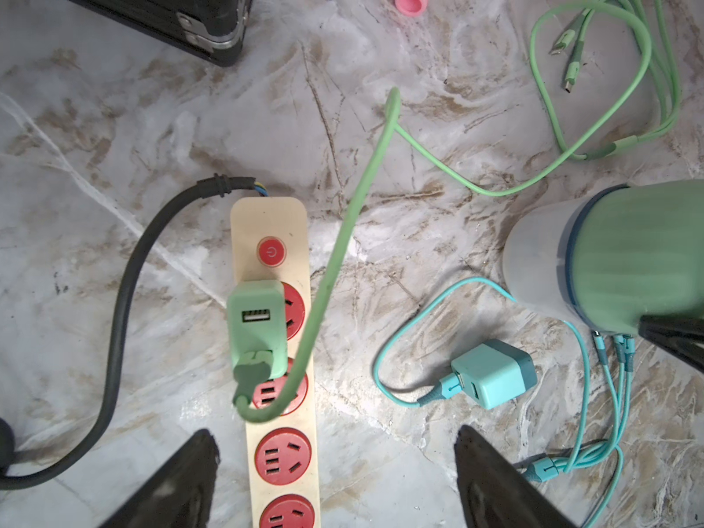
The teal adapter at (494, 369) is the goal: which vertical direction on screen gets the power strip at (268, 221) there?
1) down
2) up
1
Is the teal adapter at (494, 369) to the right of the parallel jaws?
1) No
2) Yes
2
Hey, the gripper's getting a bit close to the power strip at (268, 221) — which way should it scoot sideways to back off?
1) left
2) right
2
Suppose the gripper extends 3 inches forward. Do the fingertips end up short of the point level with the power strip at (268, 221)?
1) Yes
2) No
1
